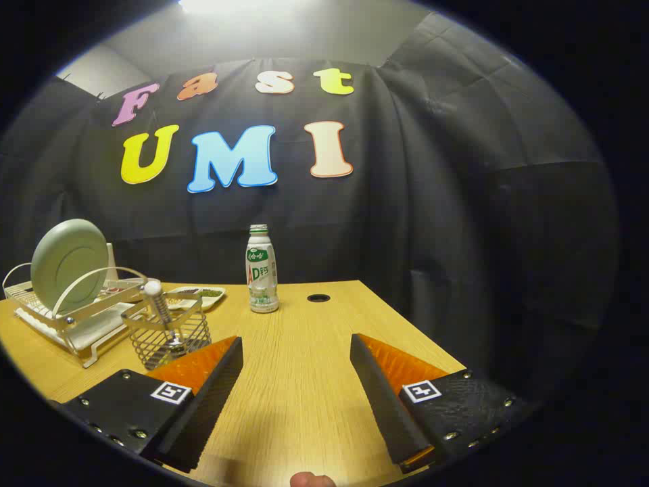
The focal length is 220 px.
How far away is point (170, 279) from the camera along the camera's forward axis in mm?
674

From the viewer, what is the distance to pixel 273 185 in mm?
748

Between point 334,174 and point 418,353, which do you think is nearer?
point 418,353

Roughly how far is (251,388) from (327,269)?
0.613m

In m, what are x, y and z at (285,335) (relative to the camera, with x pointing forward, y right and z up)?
(0.320, -0.059, -0.168)

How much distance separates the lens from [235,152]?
71.8cm

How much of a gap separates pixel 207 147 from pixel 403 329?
90.9 centimetres

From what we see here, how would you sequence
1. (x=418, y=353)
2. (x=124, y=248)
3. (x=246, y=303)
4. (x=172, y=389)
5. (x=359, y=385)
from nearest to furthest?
(x=172, y=389), (x=359, y=385), (x=418, y=353), (x=246, y=303), (x=124, y=248)

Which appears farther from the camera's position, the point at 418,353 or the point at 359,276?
the point at 359,276

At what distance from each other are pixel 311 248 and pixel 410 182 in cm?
47.6

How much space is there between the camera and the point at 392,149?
795 mm

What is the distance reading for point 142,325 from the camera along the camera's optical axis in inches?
5.57

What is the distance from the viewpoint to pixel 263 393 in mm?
174

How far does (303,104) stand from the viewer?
30.24 inches

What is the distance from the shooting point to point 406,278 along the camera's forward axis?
77.9 cm

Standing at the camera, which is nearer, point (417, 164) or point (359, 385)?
point (359, 385)

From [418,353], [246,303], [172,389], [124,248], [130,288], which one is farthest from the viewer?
[124,248]

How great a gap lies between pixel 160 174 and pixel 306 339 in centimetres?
85.7

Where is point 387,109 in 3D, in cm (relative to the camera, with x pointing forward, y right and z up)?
(79.8, 30.4, 69.1)

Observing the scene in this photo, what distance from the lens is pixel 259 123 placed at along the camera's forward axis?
734mm

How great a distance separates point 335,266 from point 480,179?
0.619m

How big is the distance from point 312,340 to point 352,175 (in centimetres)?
68.5

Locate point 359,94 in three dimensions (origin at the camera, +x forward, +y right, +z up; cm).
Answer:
(80.8, 18.8, 80.7)
